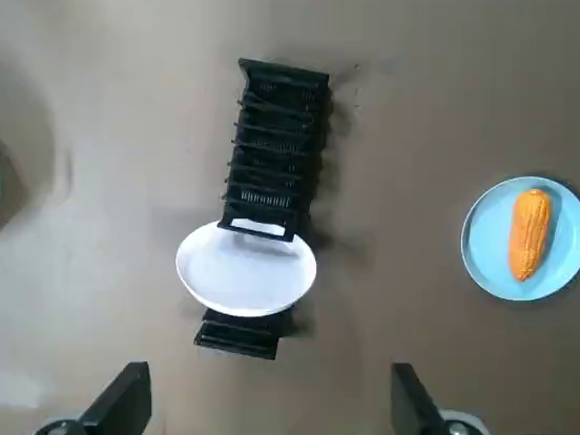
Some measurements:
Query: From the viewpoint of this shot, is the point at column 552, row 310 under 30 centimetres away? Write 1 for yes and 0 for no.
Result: 0
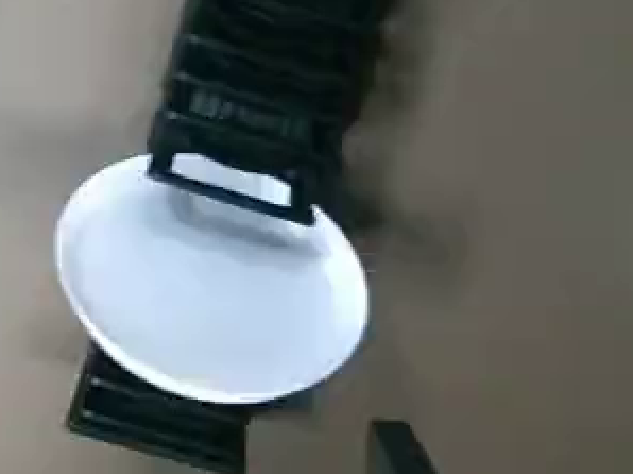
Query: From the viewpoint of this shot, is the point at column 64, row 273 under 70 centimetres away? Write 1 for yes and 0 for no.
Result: 1
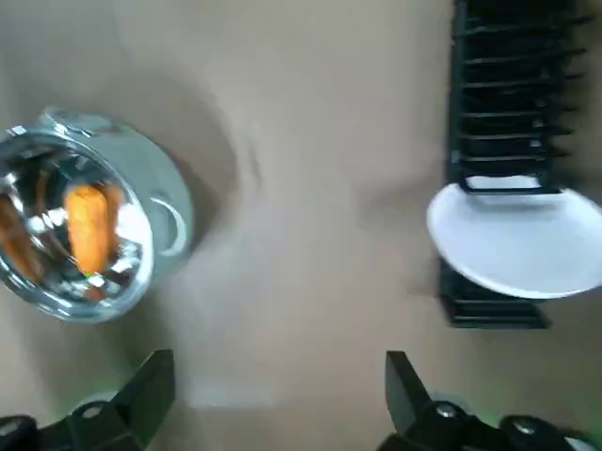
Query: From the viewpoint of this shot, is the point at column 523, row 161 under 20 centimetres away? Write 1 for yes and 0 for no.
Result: 0
